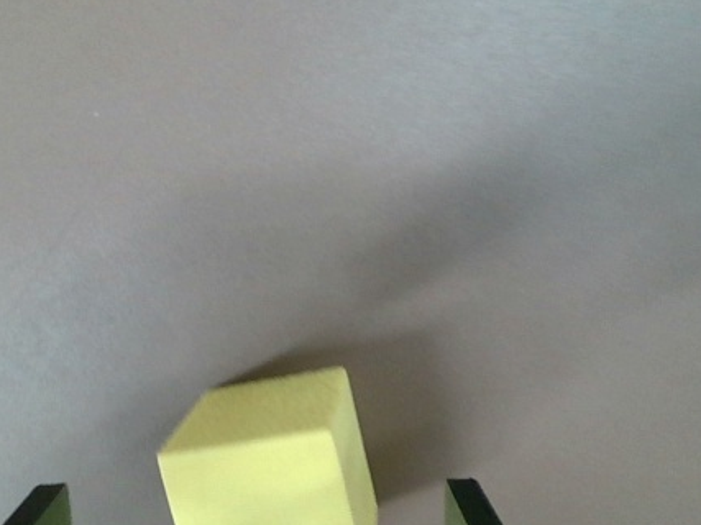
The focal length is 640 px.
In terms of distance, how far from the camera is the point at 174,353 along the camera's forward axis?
0.257 metres

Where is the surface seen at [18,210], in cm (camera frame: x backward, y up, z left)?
(-25.0, 2.1, 13.6)

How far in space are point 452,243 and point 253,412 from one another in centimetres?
9.6

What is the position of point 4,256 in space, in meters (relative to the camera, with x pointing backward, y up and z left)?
(-0.255, 0.002, 0.145)

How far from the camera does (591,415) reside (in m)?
0.250

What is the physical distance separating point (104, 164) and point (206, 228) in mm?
48

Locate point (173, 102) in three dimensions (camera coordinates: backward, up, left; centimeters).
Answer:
(-23.8, 6.1, 6.8)

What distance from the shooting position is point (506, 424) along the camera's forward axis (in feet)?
0.830

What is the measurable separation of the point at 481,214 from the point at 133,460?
0.178 metres

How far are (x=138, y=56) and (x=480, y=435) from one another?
198 millimetres

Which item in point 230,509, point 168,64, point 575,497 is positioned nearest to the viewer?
point 230,509

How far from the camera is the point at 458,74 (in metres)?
0.229

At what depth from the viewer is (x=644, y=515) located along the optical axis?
256mm

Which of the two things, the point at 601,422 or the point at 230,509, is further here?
the point at 601,422

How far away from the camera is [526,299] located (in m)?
0.243

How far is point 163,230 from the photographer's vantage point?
0.248 meters

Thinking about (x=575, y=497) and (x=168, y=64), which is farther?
(x=575, y=497)

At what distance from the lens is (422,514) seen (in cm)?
26.3

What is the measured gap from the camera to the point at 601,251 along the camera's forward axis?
238mm

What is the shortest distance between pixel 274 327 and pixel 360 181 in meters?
0.067

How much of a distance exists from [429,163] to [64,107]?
14.3 centimetres

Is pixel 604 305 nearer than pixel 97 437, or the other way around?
pixel 604 305

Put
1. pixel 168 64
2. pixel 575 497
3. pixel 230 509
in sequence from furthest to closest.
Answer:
pixel 575 497 > pixel 168 64 > pixel 230 509
